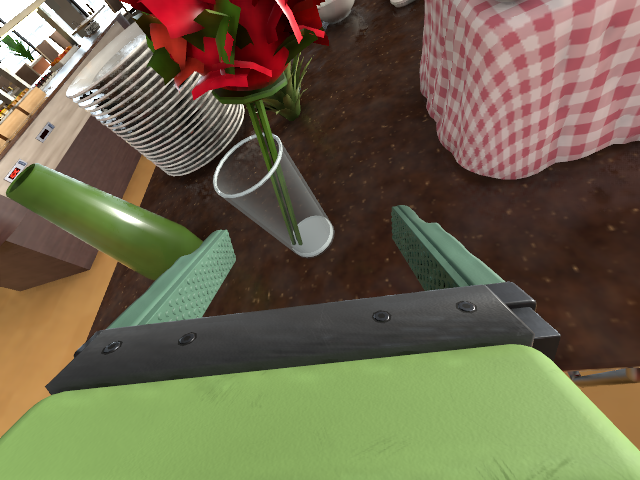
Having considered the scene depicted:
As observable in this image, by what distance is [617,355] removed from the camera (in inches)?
7.70

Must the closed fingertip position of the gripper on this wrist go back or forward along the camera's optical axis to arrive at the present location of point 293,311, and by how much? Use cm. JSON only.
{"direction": "back", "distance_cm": 11.1}

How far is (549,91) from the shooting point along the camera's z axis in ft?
0.71

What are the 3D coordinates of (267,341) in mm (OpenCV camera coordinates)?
(-13, 25, 65)

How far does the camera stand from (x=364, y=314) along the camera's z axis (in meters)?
0.07

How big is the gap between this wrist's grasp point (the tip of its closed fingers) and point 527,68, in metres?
0.21

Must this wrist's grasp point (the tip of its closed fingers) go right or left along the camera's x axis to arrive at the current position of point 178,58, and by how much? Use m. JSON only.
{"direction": "left", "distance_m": 0.079}

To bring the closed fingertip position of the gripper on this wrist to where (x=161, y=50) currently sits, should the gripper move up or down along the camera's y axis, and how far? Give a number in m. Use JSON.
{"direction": "up", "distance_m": 0.109}

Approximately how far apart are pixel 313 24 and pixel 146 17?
0.10 meters

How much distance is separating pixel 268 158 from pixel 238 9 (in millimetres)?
127

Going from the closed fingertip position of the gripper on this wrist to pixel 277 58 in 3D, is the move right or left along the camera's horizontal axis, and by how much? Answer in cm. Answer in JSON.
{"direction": "left", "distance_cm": 2.1}

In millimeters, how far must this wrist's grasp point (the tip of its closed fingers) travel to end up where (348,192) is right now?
203

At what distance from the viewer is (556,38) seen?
188 millimetres

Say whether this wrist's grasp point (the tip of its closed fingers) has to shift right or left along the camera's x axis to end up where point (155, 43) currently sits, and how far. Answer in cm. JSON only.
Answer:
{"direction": "left", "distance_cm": 9.5}

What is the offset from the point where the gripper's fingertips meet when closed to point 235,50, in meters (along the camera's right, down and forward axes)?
(-0.043, -0.107, -0.027)

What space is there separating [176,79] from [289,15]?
8.0cm

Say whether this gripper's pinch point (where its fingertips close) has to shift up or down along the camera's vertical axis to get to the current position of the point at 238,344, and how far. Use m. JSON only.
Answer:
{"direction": "down", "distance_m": 0.029}

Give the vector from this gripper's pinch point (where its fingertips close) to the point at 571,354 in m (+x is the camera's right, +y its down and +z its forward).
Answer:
(0.198, 0.091, 0.020)

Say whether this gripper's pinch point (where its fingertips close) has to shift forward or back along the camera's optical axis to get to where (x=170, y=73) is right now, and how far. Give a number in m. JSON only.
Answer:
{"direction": "back", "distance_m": 0.023}

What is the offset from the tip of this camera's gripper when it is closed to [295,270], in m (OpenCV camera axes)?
(-0.025, 0.043, 0.163)
